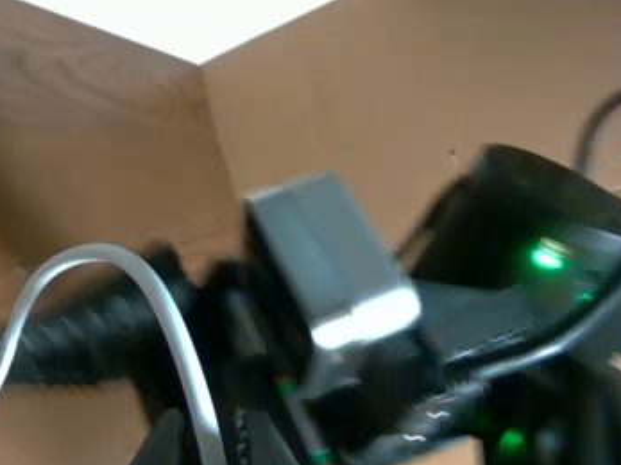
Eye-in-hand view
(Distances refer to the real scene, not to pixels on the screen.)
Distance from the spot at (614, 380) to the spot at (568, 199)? About 6.8 cm.
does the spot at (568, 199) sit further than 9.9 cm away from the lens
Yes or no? Yes.
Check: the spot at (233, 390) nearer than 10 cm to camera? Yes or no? No.
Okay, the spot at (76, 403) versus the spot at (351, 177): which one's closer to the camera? The spot at (76, 403).
